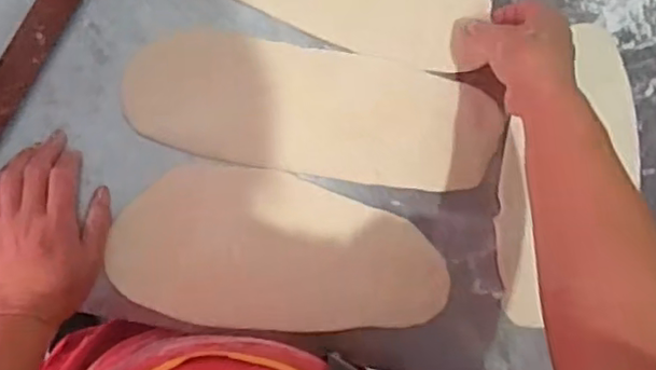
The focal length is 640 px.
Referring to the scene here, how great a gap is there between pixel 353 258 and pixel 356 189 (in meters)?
0.058

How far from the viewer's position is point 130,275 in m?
0.516

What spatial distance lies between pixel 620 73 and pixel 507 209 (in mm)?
170

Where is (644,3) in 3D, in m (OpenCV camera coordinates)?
(0.292, -0.176, 0.666)

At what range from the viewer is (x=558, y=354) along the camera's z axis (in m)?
0.439

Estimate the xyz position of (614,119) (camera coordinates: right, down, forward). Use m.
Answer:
(0.250, -0.064, 0.640)

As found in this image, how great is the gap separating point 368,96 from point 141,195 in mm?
215

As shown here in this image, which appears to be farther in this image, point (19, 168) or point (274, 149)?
point (274, 149)

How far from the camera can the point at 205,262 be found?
0.543m

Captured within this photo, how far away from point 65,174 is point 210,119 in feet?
0.424

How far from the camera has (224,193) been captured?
0.541 m

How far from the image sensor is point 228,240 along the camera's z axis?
547 mm

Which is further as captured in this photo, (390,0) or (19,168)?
(390,0)

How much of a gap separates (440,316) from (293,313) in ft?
0.431

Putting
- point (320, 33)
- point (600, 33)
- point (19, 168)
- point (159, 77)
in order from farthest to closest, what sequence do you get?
1. point (600, 33)
2. point (320, 33)
3. point (159, 77)
4. point (19, 168)

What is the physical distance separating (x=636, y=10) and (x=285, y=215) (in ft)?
1.282

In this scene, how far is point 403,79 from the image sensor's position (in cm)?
58.6

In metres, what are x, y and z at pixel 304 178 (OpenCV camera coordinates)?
(-0.024, -0.007, 0.553)

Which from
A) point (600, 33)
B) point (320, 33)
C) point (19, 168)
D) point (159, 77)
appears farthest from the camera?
point (600, 33)

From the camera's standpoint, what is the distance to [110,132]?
50.5 cm

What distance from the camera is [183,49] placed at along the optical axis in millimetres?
514

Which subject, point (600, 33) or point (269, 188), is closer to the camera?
point (269, 188)

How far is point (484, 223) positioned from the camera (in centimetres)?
60.5
